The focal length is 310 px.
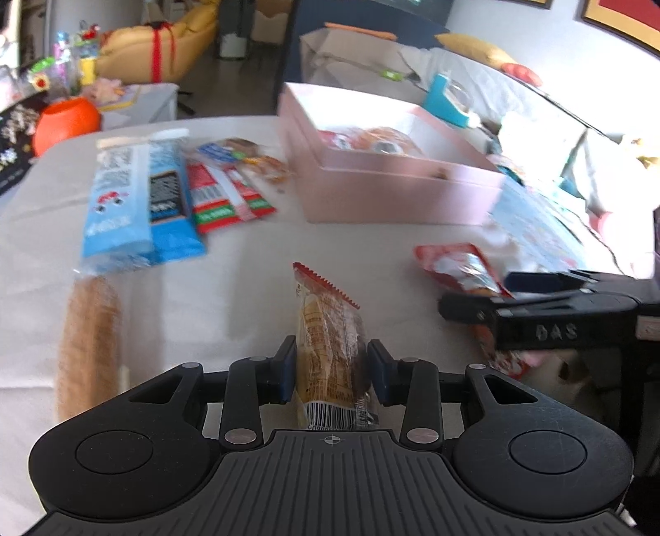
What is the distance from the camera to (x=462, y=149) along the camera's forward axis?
1.053 feet

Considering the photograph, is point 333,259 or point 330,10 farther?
point 330,10

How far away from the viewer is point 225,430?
62 millimetres

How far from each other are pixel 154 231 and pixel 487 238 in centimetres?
30.3

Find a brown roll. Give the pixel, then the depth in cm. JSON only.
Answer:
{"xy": [89, 342], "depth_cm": 10.8}

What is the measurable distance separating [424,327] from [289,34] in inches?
78.34

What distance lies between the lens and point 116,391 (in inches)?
4.16

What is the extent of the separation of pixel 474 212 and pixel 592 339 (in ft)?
0.677

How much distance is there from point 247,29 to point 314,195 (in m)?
1.815

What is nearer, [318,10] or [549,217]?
[549,217]

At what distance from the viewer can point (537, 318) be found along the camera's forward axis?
4.73 inches

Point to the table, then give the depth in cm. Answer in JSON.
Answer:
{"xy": [231, 297], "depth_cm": 17.9}

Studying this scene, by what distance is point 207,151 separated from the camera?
244 millimetres

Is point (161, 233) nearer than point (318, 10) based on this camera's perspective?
Yes

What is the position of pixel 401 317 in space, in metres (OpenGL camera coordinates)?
(0.047, -0.029, -0.199)

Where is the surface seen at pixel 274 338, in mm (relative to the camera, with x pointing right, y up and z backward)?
(-31, -36, -167)

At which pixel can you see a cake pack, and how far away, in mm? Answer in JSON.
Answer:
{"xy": [330, 351], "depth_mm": 127}

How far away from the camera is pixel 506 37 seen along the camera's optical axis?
1.085m

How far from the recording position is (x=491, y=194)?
27.7cm

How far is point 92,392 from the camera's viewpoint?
0.095 metres
